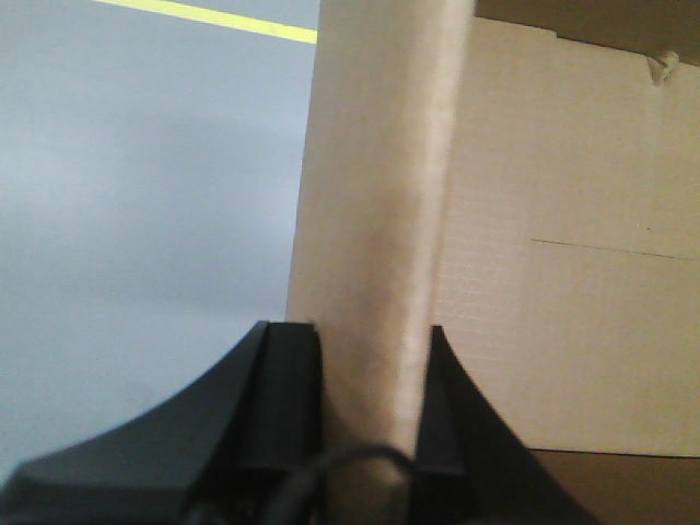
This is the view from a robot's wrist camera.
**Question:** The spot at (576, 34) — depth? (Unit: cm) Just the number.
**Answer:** 35.1

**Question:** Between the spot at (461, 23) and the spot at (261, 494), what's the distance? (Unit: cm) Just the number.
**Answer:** 7.2

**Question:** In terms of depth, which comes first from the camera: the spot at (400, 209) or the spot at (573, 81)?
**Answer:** spot at (400, 209)

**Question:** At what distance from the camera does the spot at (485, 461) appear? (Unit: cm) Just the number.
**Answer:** 7.2

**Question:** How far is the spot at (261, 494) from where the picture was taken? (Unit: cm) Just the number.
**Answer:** 7.5

